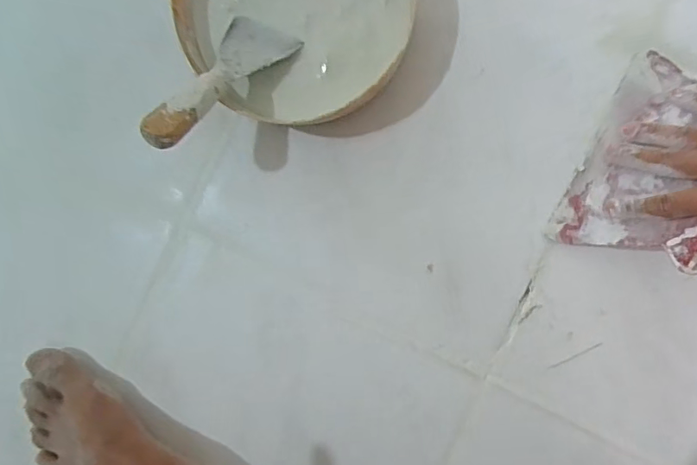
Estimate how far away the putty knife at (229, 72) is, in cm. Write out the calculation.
Opposite edges: (144, 139), (277, 29)
Physical size parallel to the image plane ~ 13.9 cm
Apparent size = sqrt((277 - 144)**2 + (139 - 29)**2) = 173 px
Focal length ~ 510 px
Depth = focal length * physical size / apparent size = 510 * 13.9 / 173 = 41.0 cm
